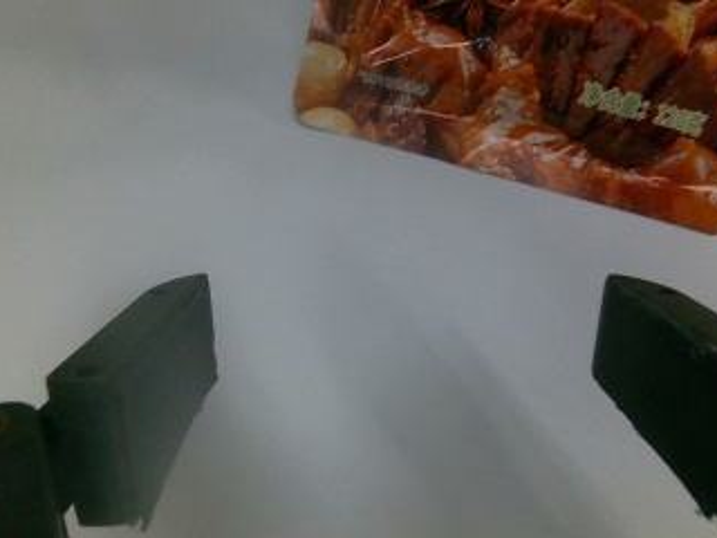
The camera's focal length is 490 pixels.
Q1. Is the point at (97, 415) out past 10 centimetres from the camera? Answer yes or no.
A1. No

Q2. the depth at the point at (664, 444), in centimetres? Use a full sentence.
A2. Along the camera's viewing axis, the point at (664, 444) is 8.0 centimetres out.

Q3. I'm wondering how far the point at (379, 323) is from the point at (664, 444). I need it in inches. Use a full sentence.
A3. The actual distance between the point at (664, 444) and the point at (379, 323) is close to 3.3 inches.

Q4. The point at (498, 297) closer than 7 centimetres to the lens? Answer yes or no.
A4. No

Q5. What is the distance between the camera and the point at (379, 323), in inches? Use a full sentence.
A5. The z-distance from the camera to the point at (379, 323) is 5.9 inches.

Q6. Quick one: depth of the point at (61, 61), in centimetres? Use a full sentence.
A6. The distance from the camera to the point at (61, 61) is 21.3 centimetres.

